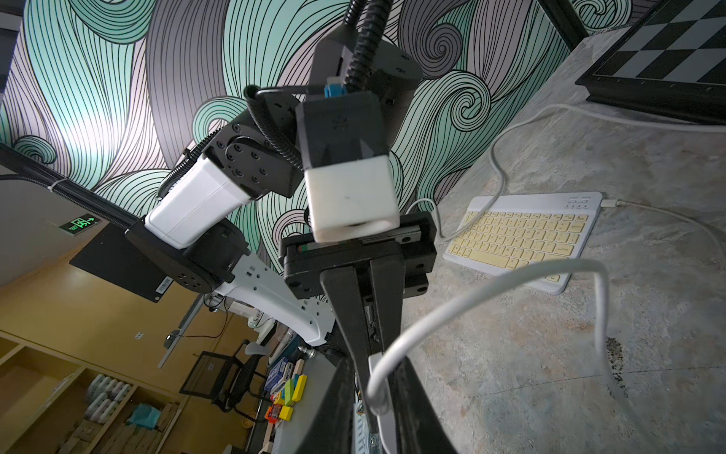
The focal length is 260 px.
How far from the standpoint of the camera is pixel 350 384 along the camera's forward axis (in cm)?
8.9

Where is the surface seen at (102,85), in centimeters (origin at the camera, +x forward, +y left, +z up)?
(58.6, 58.3, 29.5)

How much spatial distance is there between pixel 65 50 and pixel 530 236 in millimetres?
975

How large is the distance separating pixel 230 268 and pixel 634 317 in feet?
1.63

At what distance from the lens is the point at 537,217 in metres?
0.40

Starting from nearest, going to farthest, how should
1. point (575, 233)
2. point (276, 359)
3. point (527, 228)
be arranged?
point (575, 233), point (527, 228), point (276, 359)

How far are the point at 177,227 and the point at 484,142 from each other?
27.56 inches

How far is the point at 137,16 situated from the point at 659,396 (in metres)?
0.95

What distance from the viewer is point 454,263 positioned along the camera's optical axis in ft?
1.69

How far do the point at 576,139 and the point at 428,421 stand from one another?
0.53 metres

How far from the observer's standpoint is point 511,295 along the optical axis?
0.38m

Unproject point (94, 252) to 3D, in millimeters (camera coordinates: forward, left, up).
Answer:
(762, 775, -70)

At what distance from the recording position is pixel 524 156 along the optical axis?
0.51 metres

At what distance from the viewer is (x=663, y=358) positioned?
0.730ft

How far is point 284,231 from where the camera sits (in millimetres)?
747

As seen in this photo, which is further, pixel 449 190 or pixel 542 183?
pixel 449 190

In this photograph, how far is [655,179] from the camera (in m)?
0.30

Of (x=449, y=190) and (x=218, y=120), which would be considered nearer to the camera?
(x=218, y=120)

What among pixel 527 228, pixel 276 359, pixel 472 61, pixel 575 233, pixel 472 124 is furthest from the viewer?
pixel 276 359

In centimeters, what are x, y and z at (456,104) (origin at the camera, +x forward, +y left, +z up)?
(64.3, -23.7, 28.9)

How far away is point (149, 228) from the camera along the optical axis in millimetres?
312

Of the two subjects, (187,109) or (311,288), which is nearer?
(311,288)

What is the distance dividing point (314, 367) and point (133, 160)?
71.5cm
